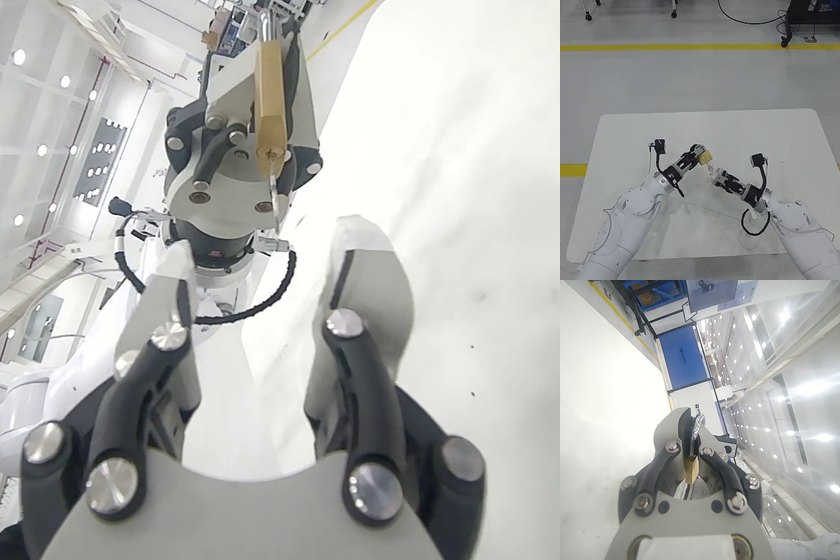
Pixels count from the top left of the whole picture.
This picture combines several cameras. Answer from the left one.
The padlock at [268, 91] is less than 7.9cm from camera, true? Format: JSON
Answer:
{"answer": false}
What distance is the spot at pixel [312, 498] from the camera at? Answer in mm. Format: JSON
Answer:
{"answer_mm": 75}
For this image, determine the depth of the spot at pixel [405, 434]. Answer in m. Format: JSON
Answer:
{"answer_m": 0.094}
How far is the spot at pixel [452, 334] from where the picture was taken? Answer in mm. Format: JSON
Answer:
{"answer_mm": 246}
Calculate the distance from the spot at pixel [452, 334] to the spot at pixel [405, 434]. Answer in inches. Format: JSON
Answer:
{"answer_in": 6.7}
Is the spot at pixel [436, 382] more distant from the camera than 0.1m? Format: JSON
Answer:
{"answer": true}
